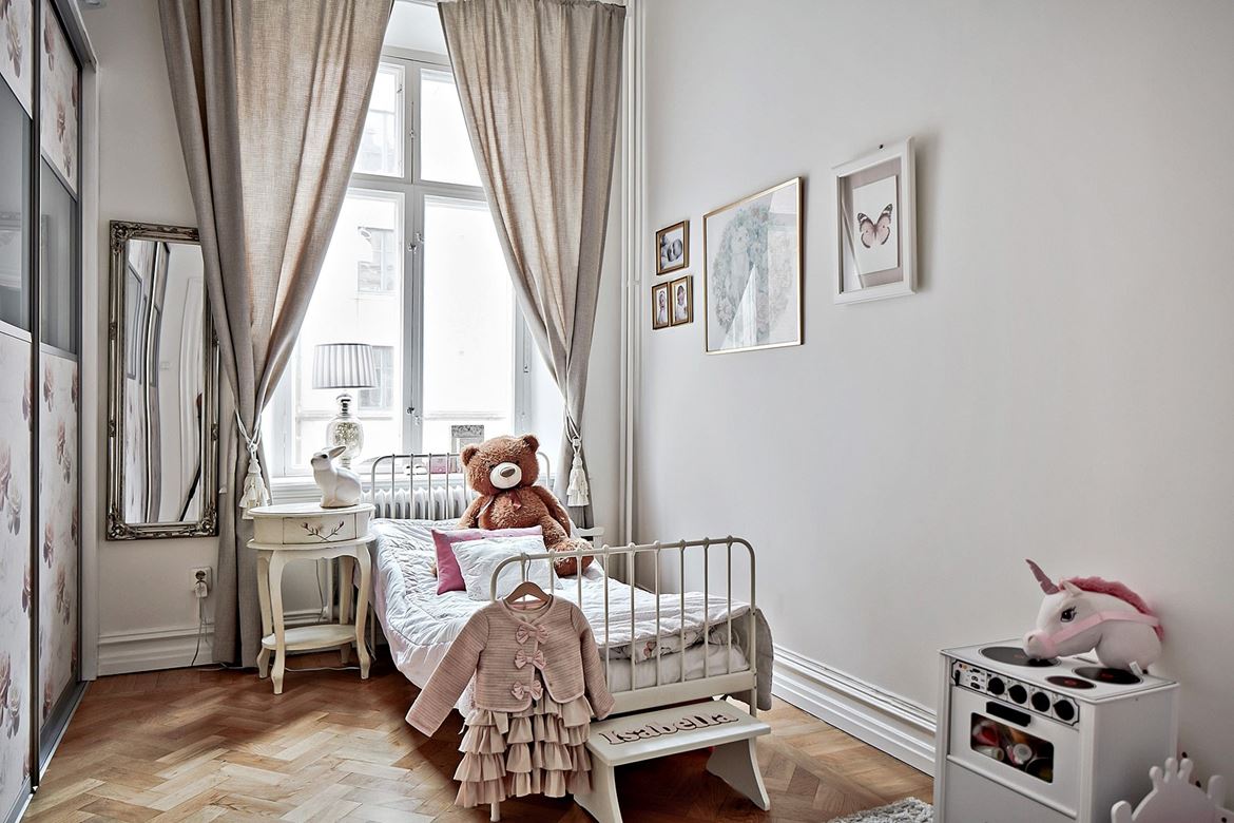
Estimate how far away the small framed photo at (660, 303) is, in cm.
434.4
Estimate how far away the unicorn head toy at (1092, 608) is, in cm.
195.5
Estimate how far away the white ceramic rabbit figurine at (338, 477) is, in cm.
357.2
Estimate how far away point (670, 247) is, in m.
4.227
